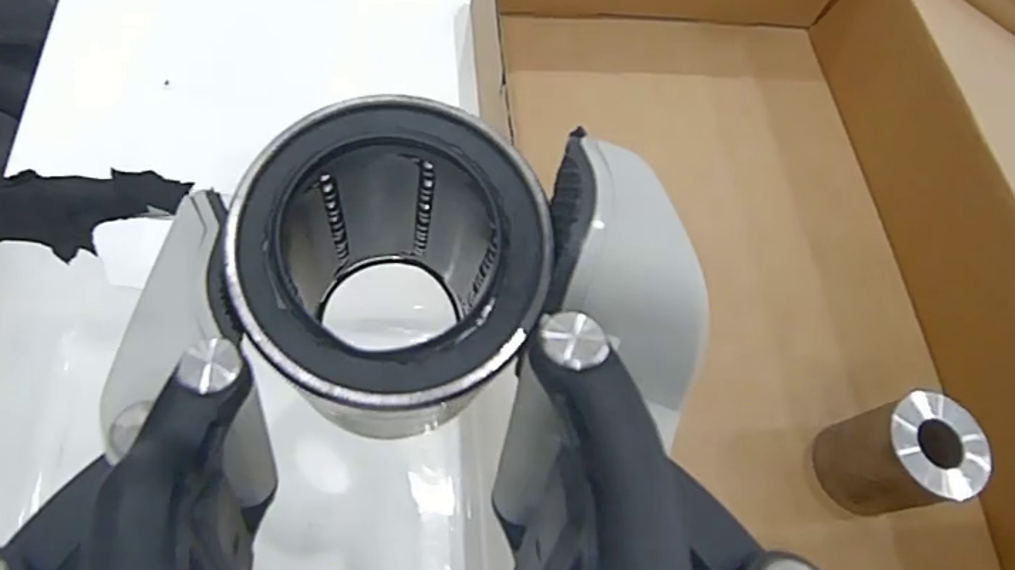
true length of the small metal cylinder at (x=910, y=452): 0.06 meters.
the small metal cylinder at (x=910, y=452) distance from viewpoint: 0.23 meters.
